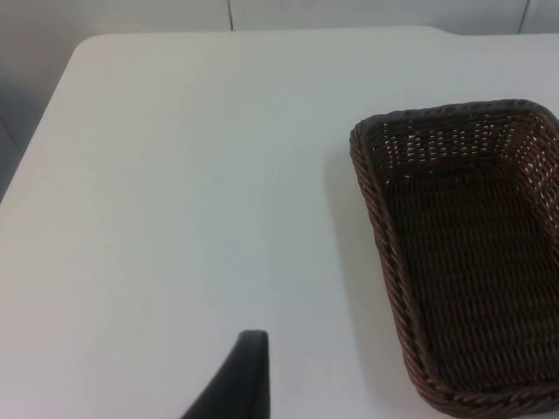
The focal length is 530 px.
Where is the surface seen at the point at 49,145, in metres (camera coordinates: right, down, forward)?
(-0.262, -0.083, 0.607)

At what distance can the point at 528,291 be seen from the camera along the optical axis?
1.459 feet

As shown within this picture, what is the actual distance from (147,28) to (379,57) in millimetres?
322

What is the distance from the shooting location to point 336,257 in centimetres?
48.5

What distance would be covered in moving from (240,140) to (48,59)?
1.251 feet

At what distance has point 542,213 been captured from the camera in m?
0.491

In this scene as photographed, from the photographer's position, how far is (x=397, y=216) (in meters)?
0.505

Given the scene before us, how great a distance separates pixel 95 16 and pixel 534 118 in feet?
1.877

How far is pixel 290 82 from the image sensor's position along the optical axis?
67.0 cm

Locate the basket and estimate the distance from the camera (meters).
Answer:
(376, 210), 0.435 meters

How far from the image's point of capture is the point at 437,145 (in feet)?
1.728

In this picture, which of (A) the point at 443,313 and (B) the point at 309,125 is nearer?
(A) the point at 443,313

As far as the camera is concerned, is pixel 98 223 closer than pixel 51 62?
Yes

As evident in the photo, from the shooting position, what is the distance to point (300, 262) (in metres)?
0.484

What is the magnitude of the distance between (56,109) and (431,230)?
46.1 cm

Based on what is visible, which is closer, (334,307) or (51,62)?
(334,307)

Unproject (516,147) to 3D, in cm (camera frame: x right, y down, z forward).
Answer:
(22.7, -7.0, 52.6)

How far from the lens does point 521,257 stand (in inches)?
18.39
